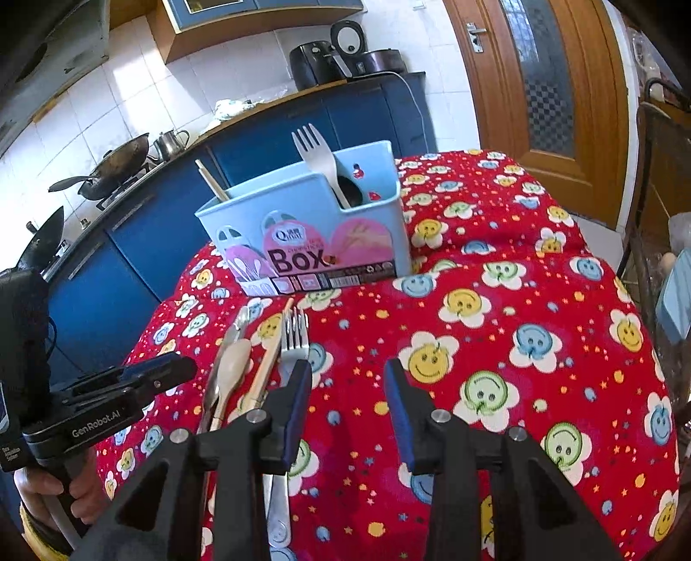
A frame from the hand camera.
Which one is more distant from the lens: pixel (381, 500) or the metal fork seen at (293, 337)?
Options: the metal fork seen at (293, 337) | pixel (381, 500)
the metal fork seen at (293, 337)
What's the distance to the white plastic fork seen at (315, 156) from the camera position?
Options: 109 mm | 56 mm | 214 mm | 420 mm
214 mm
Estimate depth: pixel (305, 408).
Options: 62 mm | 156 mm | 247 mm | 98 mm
98 mm
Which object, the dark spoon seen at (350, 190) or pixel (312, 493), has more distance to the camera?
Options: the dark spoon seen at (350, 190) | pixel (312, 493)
the dark spoon seen at (350, 190)
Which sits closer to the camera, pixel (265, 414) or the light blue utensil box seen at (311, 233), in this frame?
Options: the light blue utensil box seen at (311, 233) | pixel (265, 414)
pixel (265, 414)
